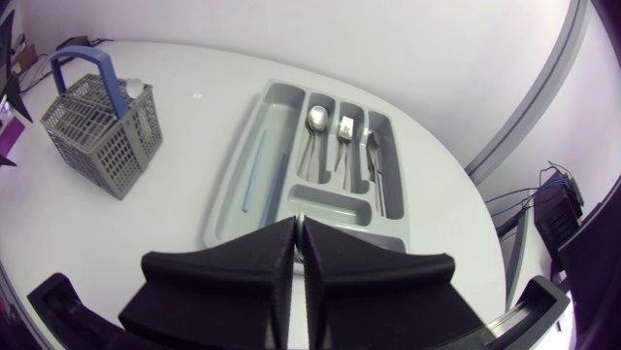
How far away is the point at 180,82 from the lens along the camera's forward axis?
0.47 meters

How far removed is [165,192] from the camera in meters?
0.29

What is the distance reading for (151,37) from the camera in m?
0.60

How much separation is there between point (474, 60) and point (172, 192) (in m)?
0.84

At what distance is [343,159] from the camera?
410 mm

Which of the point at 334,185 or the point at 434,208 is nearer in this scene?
the point at 334,185

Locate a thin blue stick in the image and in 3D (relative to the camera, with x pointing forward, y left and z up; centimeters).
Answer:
(250, 180), at (34.0, 8.0, -2.6)

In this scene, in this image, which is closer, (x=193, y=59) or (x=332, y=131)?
(x=332, y=131)

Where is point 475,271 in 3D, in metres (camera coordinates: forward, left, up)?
(0.313, -0.366, -0.226)

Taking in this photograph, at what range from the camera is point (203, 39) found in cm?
60.3

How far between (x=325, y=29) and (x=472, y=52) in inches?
18.12

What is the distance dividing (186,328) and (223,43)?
29.70 inches

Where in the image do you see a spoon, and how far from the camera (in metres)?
(315, 119), 0.444 metres

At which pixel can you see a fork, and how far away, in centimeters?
[345,131], 45.5 centimeters

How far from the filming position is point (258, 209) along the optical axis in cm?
31.5

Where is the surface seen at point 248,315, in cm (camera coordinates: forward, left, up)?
(3.6, 1.1, -3.0)

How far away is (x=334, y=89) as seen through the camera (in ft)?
1.94

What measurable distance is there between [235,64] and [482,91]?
2.653 feet

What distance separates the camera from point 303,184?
1.007ft

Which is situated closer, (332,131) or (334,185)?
(334,185)
